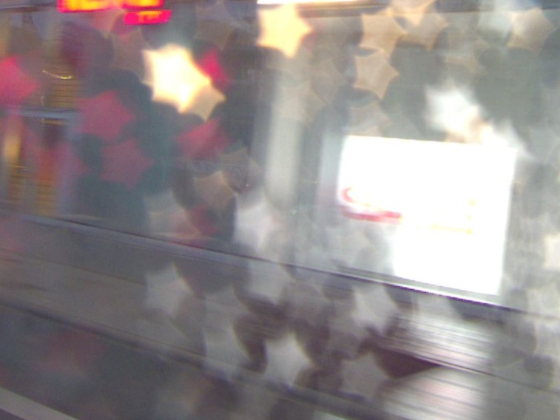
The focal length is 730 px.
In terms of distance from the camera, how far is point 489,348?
7.92 metres

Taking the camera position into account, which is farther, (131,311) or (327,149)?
(327,149)

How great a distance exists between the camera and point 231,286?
10.5 meters

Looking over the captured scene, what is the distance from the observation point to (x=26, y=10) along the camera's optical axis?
57.1ft

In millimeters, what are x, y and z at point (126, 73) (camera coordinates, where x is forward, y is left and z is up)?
(15196, 3018, 2632)

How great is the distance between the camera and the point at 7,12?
1784 centimetres

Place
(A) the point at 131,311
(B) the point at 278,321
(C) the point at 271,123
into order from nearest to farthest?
(B) the point at 278,321
(A) the point at 131,311
(C) the point at 271,123

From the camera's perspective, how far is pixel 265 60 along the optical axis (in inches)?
497

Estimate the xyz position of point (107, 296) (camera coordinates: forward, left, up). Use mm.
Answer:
(9128, 2036, -1005)

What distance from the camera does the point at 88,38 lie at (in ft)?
51.3

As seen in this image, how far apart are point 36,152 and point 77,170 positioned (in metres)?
1.42

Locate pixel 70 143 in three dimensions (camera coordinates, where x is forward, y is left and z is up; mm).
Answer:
(15918, 4289, 1321)

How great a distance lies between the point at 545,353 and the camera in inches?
312

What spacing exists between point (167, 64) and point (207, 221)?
506 centimetres

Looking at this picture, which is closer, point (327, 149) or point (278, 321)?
point (278, 321)

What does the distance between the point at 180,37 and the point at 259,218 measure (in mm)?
3823

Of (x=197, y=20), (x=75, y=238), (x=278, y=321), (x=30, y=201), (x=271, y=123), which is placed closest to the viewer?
(x=278, y=321)

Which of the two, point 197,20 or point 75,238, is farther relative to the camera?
point 75,238

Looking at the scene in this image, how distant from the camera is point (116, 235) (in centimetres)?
1478

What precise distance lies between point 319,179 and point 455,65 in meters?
5.92

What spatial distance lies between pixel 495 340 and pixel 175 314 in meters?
3.68

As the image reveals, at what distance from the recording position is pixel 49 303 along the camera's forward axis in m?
8.41

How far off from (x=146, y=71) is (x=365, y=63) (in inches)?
334
